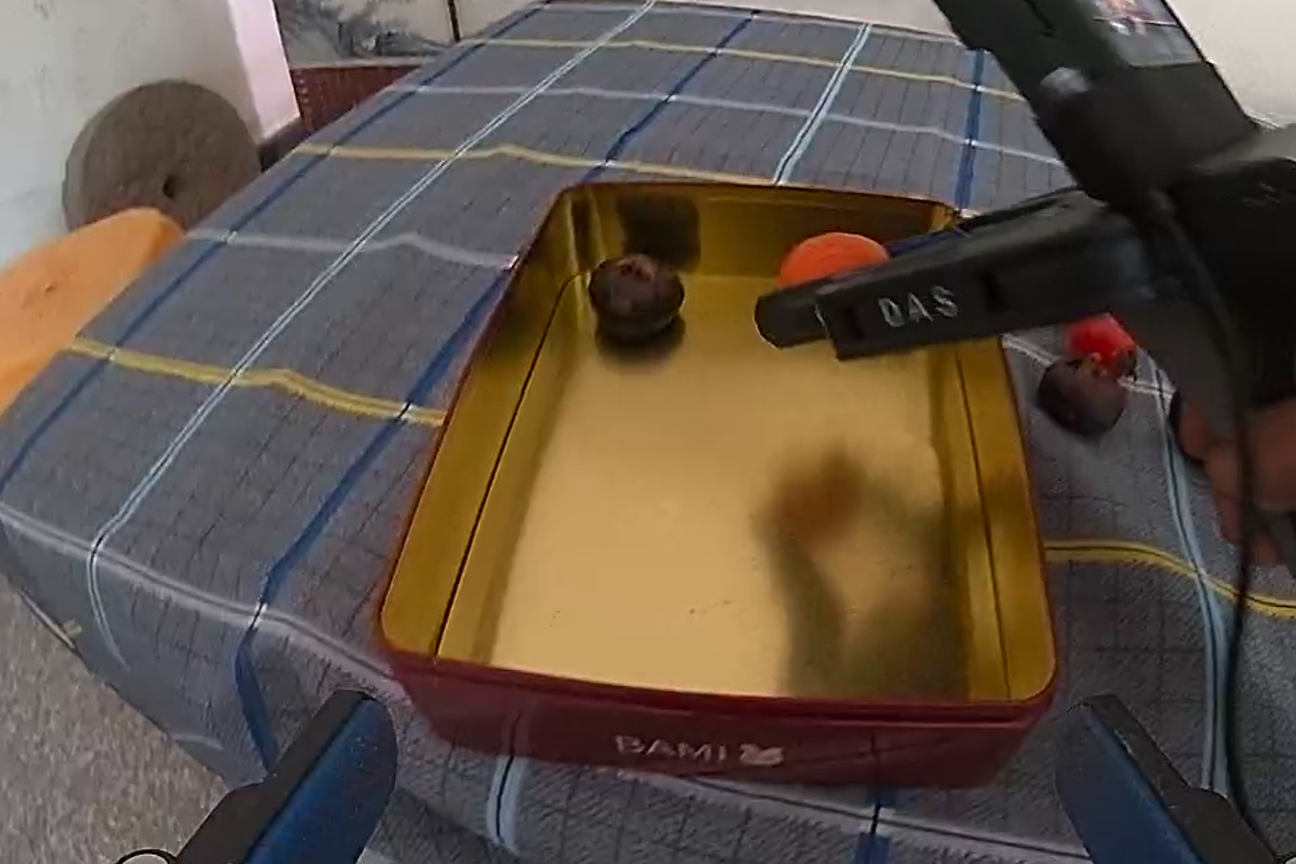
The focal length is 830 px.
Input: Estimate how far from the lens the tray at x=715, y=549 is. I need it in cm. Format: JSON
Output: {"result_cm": 27.1}
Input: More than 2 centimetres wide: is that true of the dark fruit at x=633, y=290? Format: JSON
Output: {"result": true}
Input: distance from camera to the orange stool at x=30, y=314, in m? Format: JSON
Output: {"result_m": 0.662}
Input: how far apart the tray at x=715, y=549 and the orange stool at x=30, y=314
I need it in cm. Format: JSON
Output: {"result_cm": 87.8}
